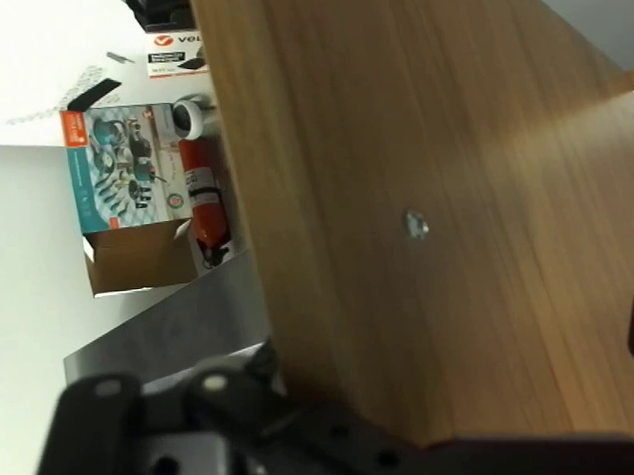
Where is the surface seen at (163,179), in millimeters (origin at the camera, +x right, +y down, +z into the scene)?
(-390, -149, 1533)

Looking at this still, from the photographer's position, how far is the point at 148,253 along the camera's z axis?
1.545 meters

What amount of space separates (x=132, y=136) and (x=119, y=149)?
0.045 m

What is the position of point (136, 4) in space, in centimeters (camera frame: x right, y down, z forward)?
(-31.6, -41.0, 105.2)

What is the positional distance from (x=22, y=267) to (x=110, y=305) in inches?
9.04

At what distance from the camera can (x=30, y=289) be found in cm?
153.8

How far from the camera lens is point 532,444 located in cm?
9.4

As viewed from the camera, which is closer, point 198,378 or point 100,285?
point 198,378

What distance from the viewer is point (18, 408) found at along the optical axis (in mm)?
1480

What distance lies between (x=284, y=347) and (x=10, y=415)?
5.192 ft

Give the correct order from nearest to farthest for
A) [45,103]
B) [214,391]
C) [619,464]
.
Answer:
1. [619,464]
2. [214,391]
3. [45,103]

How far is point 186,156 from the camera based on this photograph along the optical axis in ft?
5.100

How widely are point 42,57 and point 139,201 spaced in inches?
16.67

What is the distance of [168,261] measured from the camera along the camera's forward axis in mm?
1558

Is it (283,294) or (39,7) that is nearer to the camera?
(283,294)

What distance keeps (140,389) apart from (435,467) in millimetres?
55

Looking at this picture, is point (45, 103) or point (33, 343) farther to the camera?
point (33, 343)

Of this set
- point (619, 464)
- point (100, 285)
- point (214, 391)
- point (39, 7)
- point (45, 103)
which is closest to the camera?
point (619, 464)

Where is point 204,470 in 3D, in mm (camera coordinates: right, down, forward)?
(-21, 43, 112)

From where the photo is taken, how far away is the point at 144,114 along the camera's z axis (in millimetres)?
1528

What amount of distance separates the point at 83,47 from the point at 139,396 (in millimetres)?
1228

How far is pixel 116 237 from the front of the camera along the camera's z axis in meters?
1.524

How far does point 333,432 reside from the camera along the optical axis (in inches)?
3.56
